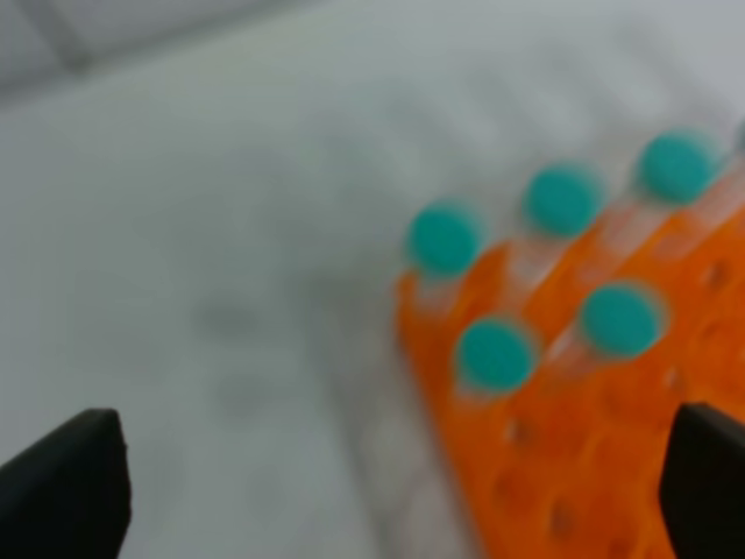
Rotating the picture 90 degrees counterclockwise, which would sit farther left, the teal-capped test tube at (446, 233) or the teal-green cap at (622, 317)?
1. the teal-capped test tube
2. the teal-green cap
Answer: 1
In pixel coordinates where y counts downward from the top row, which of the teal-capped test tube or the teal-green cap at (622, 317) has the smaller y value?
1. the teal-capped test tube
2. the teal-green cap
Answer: 1
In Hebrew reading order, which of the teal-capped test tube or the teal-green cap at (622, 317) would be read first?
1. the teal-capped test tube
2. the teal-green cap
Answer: 2
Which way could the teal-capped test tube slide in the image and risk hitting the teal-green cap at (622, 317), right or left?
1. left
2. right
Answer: 2
